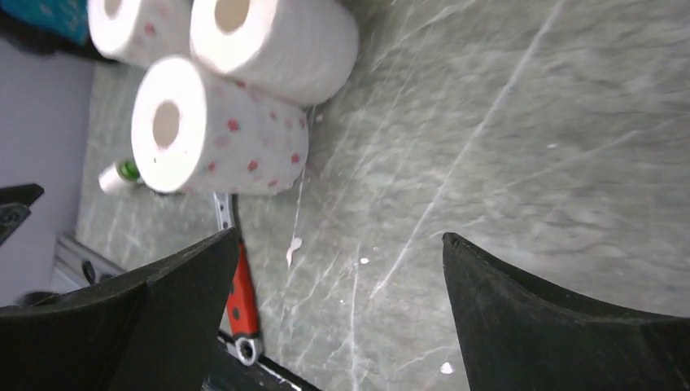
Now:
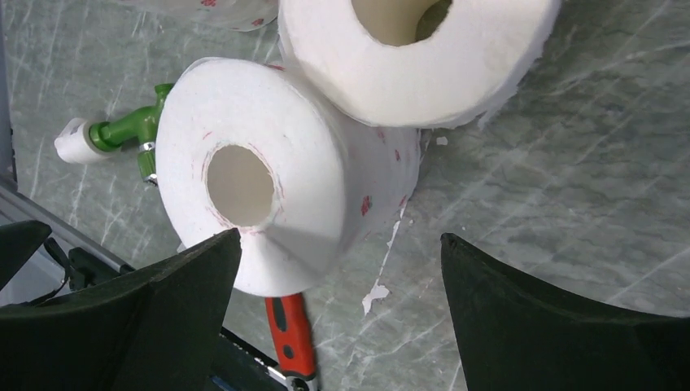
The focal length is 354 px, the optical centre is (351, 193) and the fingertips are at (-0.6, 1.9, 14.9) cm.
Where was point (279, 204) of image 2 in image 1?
[181, 123]
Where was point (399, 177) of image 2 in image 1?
[279, 133]
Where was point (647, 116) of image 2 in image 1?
[421, 67]
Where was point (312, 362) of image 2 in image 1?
[255, 322]
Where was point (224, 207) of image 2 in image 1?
[158, 138]
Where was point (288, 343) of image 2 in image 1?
[236, 305]
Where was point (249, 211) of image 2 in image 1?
[169, 135]
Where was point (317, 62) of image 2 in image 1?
[203, 51]
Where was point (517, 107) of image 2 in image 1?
[355, 84]
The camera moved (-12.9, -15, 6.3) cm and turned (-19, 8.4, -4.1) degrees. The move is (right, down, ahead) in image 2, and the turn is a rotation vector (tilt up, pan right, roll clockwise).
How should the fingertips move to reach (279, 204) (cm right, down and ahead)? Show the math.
Same point in image 1: (181, 123)
Lens distortion: small
Corrected for the turn = (181, 123) rotated by (19, -8.4, 4.1) degrees = (90, -46)
Disparity in y = -46 - 204 = -250 px
Pixels from centre = -46 - 193 = -239 px
Depth = (focal length · move down - pixels from centre · move ahead) / disparity = (354 · (-15) - (-239) · 6.3) / (-250) = (-5310 - (-1505.7)) / (-250) = -3804.3 / (-250) = 15.2 cm
Right of the camera = (x - centre x) · depth / focal length = (279 - 351) · 15.2 / 354 = -3.1 cm
Down from the camera = (y - centre y) · depth / focal length = (204 - 193) · 15.2 / 354 = 0.5 cm
Offset = (right, down, depth) - fingertips = (-3.1, 0.5, 15.2) - (-0.6, 1.9, 14.9) = (-2.5, -1.4, 0.3) cm
Between the fingers? maybe
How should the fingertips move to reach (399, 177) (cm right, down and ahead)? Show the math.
Same point in image 1: (279, 133)
Lens distortion: small
Corrected for the turn = (279, 133) rotated by (19, -8.4, 4.1) degrees = (219, -15)
Disparity in y = -15 - 177 = -192 px
Pixels from centre = -15 - 193 = -208 px
Depth = (focal length · move down - pixels from centre · move ahead) / disparity = (354 · (-15) - (-208) · 6.3) / (-192) = (-5310 - (-1310.4)) / (-192) = -3999.6 / (-192) = 20.8 cm
Right of the camera = (x - centre x) · depth / focal length = (399 - 351) · 20.8 / 354 = 2.8 cm
Down from the camera = (y - centre y) · depth / focal length = (177 - 193) · 20.8 / 354 = -0.9 cm
Offset = (right, down, depth) - fingertips = (2.8, -0.9, 20.8) - (-0.6, 1.9, 14.9) = (3.4, -2.8, 5.9) cm
Between the fingers? no
